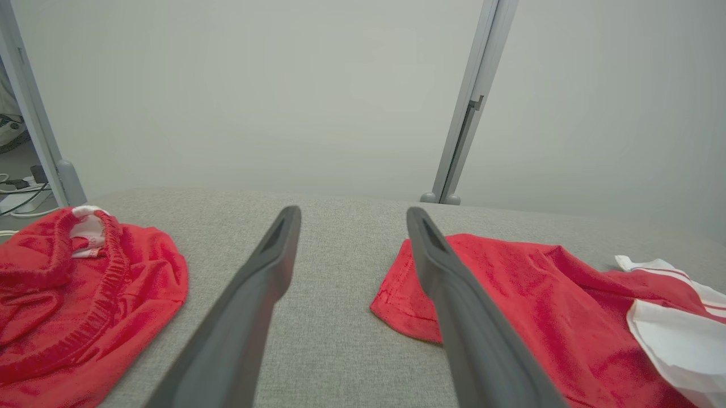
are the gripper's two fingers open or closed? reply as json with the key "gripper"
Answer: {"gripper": "open"}
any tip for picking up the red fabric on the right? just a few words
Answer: pinch an edge and lift gently
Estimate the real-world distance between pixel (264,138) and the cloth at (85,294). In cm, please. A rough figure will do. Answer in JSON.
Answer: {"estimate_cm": 50}
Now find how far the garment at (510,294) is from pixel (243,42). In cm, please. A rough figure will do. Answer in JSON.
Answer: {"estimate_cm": 64}
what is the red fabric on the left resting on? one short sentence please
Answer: it's resting on the grey speckled surface.
